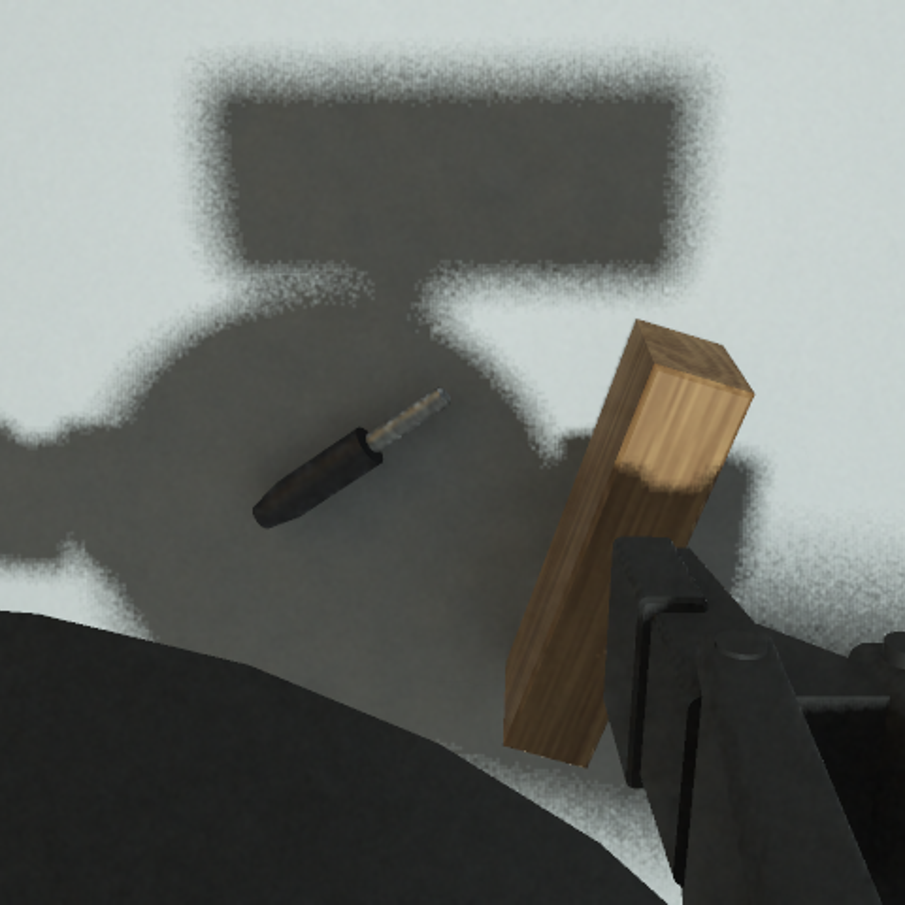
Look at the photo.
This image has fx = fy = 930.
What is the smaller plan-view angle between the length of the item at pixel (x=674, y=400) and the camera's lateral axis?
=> About 74°
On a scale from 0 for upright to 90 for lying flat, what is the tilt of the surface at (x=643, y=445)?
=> About 90°
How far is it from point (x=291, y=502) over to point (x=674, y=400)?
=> About 7.5 cm
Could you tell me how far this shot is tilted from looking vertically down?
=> About 24°
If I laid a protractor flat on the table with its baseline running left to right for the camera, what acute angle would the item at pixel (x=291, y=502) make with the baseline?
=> About 36°
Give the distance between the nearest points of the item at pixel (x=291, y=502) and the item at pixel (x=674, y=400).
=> About 2.7 cm
